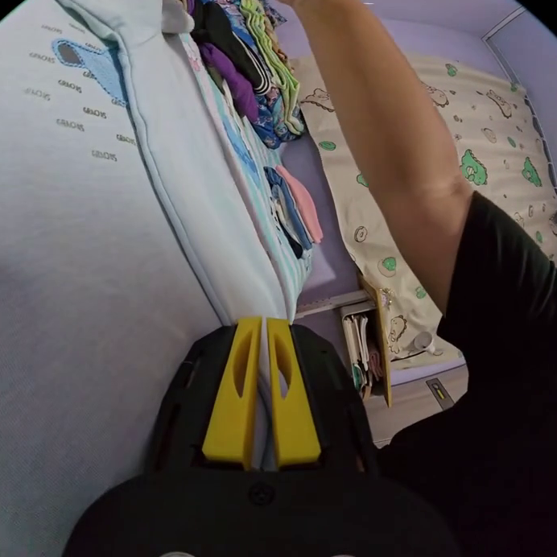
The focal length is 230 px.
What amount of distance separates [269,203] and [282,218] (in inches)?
5.55

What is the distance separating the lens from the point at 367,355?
1.16 metres

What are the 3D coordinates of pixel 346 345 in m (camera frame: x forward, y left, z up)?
(1.194, -0.385, -0.365)

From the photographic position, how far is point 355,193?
128.8 cm

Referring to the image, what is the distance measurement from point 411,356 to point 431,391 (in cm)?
34.7

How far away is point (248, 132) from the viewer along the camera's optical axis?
790 mm

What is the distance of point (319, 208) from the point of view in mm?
1402

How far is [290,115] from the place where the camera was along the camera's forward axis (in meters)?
1.04

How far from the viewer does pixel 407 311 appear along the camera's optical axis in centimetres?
142.8

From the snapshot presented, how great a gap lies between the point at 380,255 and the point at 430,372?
1.14 m

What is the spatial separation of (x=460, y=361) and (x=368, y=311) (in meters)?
1.27

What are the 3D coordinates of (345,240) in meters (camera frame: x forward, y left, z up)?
(1.371, -0.412, 0.243)

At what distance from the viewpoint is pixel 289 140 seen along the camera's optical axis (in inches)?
52.02

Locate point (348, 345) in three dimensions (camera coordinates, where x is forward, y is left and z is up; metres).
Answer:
(1.137, -0.376, -0.347)

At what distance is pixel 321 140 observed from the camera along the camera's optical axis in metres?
1.22

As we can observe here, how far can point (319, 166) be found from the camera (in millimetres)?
1342

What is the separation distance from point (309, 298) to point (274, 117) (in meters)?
1.11
